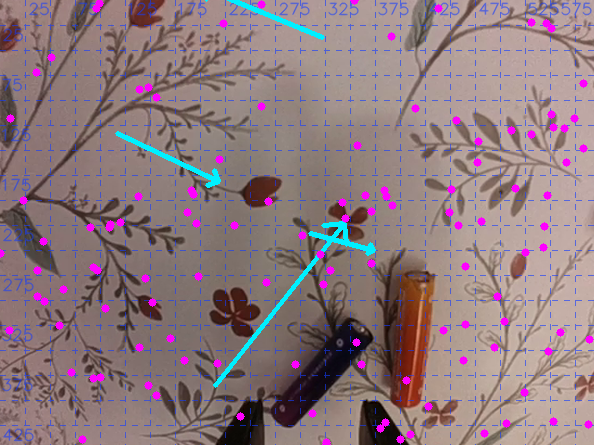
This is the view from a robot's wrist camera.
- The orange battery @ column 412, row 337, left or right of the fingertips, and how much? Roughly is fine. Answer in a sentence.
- The left/right gap between the gripper fingers and the orange battery @ column 412, row 337 measures 1 inch right.
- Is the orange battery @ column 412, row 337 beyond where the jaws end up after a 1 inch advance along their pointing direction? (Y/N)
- N
